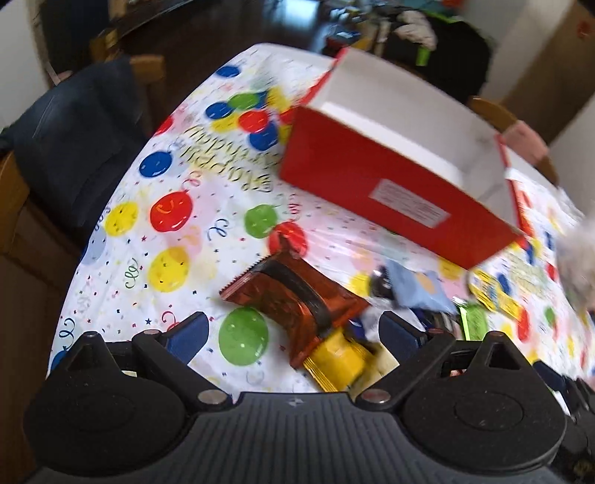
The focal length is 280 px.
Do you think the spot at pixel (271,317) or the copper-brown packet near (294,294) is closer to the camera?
the copper-brown packet near (294,294)

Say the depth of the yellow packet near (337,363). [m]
0.219 metres

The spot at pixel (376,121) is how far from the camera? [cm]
41.4 centimetres

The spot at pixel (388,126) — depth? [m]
0.413 metres

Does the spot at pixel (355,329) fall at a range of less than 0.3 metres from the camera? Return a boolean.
true

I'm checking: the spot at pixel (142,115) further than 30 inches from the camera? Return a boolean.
false

